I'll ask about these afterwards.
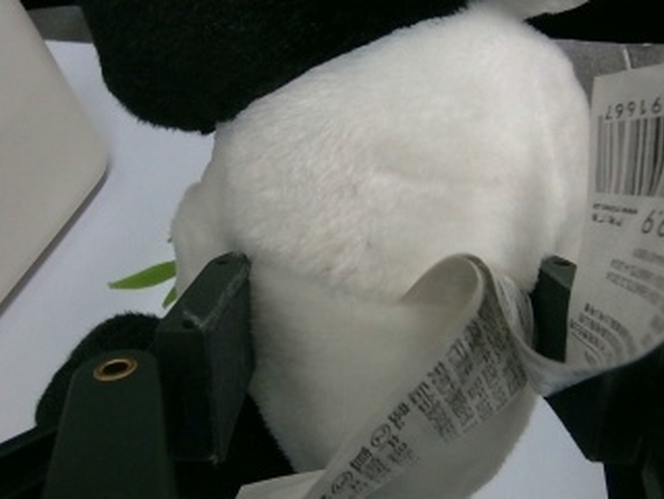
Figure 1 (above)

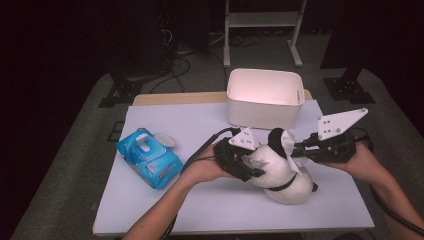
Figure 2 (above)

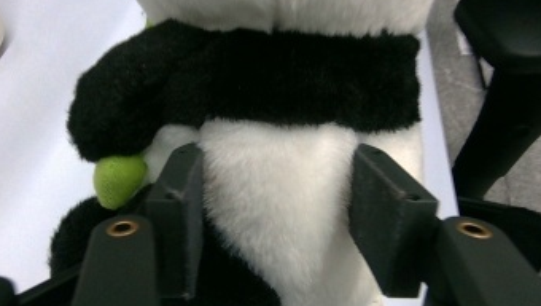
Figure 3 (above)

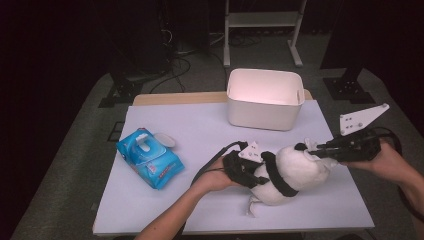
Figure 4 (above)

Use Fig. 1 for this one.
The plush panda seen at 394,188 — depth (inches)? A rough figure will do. 3 in from the camera.
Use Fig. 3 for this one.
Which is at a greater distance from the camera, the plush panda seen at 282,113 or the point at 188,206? The plush panda seen at 282,113 sits farther back.
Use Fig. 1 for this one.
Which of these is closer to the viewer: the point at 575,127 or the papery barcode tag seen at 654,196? Looks like the papery barcode tag seen at 654,196.
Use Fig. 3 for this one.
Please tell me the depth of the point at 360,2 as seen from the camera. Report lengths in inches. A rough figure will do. 4 in.
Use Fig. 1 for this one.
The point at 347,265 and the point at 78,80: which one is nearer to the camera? The point at 347,265 is the nearer one.
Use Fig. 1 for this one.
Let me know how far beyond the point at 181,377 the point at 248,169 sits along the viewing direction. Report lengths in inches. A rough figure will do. That's about 1 in.
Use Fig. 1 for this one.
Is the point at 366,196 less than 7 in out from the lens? Yes.
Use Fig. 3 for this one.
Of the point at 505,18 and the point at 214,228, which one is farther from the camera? Probably the point at 505,18.
